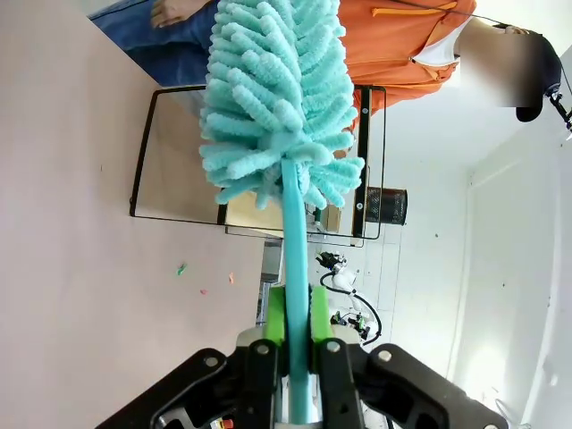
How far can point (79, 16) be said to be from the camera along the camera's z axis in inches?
10.56

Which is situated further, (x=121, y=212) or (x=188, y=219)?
(x=188, y=219)

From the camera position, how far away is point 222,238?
31.99 inches

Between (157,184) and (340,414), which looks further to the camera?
(157,184)

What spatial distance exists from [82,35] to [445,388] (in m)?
0.46

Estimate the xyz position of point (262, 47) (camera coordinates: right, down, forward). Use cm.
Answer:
(-1.4, -8.2, 13.1)

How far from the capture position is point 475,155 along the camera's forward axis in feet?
9.66

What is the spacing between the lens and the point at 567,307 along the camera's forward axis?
1.47 meters

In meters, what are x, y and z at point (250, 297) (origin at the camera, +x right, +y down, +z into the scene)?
(-0.146, 0.240, 1.101)

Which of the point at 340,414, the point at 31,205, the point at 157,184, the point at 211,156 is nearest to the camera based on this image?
the point at 340,414

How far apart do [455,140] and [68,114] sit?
319.0cm

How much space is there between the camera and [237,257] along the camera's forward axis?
3.094ft

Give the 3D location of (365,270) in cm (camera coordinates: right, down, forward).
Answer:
(86.9, 49.7, 372.5)

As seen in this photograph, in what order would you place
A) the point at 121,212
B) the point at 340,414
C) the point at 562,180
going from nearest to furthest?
the point at 340,414 < the point at 121,212 < the point at 562,180

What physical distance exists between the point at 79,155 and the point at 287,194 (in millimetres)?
337

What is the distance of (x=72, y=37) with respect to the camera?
10.69 inches

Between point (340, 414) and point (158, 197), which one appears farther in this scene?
point (158, 197)

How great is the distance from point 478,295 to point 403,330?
100.7 cm

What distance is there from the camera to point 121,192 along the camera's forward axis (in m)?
0.42

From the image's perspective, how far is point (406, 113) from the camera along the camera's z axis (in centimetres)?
259.3

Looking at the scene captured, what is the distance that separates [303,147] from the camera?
0.435 feet

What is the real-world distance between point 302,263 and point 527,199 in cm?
275.5

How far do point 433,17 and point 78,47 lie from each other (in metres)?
0.66
